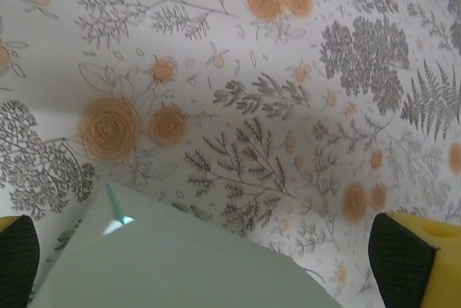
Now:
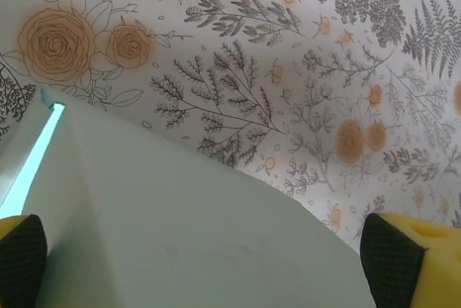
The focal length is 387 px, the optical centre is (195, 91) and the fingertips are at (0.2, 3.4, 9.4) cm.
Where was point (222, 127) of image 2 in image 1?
[242, 194]
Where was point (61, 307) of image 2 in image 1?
out of view
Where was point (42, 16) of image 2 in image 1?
[98, 105]
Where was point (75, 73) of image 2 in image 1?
[123, 152]
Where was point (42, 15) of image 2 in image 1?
[98, 104]
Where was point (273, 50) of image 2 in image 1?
[287, 123]
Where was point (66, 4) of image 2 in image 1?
[118, 93]
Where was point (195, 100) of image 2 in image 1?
[220, 171]
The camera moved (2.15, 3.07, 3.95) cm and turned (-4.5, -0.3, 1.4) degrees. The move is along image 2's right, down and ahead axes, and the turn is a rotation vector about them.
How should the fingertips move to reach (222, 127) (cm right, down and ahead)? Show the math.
In image 1: (242, 194)
Lens distortion: small
Without the rotation = (242, 194) rotated by (4.5, 0.3, -1.4) degrees = (245, 161)
Disparity in y = 161 - 127 = 34 px
Pixels from centre = 161 - 91 = 70 px
Depth = (focal length * move down - pixels from centre * move ahead) / disparity = (387 * 3.07 - 70 * 3.95) / 34 = (1188.09 - 276.5) / 34 = 911.59 / 34 = 26.8 cm
Right of the camera = (x - centre x) * depth / focal length = (222 - 195) * 26.8 / 387 = 1.9 cm
Down from the camera = (y - centre y) * depth / focal length = (127 - 91) * 26.8 / 387 = 2.5 cm
Offset = (right, down, depth) - fingertips = (1.9, 2.5, 26.8) - (0.2, 3.4, 9.4) = (1.7, -0.9, 17.4) cm
Is that point where the fingertips would close? no
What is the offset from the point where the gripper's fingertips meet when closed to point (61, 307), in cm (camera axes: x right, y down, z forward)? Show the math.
In image 1: out of view, so can't triangulate
Estimated depth ~ 8.6 cm
Right of the camera = (x - centre x) * depth / focal length = (61 - 195) * 8.6 / 387 = -3.0 cm
Down from the camera = (y - centre y) * depth / focal length = (307 - 91) * 8.6 / 387 = 4.8 cm
Offset = (right, down, depth) - fingertips = (-3.0, 4.8, 8.6) - (0.2, 3.4, 9.4) = (-3.2, 1.4, -0.8) cm
Is that point where the fingertips would close? maybe
